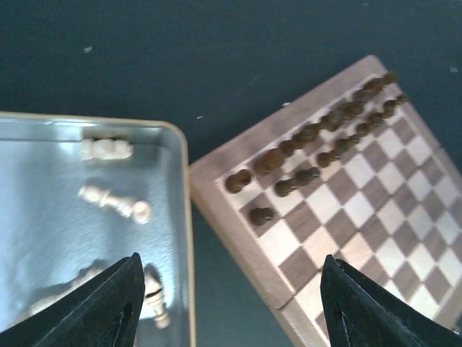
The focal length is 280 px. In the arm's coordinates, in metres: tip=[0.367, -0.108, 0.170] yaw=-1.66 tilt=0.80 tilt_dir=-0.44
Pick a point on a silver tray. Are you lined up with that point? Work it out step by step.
Silver tray: at (56, 236)
Where the gripper would land, going straight down: (172, 264)
Offset right in the image ~ -0.090 m
Offset up in the image ~ 0.019 m
Image right, in the arm's axes = (cos(yaw), sin(yaw)) = (cos(-1.66), sin(-1.66)) = (-0.089, -0.996)
Image up, in the arm's axes = (-sin(yaw), cos(yaw)) = (0.996, -0.089)
Move = offset right * image right + offset up * image up = -0.090 * (-0.089, -0.996) + 0.019 * (0.996, -0.089) = (0.027, 0.088) m
Goal = tip + move = (0.367, -0.108) + (0.027, 0.088) = (0.394, -0.020) m
Length of the move = sqrt(0.027**2 + 0.088**2) = 0.092 m
Lined up (within 0.02 m)? 0.092 >= 0.02, so no
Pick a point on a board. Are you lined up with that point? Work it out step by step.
Board: at (380, 210)
Where the gripper would land, going straight down: (172, 264)
Offset right in the image ~ 0.209 m
Offset up in the image ~ 0.055 m
Image right, in the arm's axes = (cos(yaw), sin(yaw)) = (cos(-1.66), sin(-1.66)) = (-0.089, -0.996)
Image up, in the arm's axes = (-sin(yaw), cos(yaw)) = (0.996, -0.089)
Move = offset right * image right + offset up * image up = 0.209 * (-0.089, -0.996) + 0.055 * (0.996, -0.089) = (0.036, -0.213) m
Goal = tip + move = (0.367, -0.108) + (0.036, -0.213) = (0.403, -0.321) m
Length of the move = sqrt(0.036**2 + (-0.213)**2) = 0.216 m
Lined up (within 0.02 m)? 0.216 >= 0.02, so no
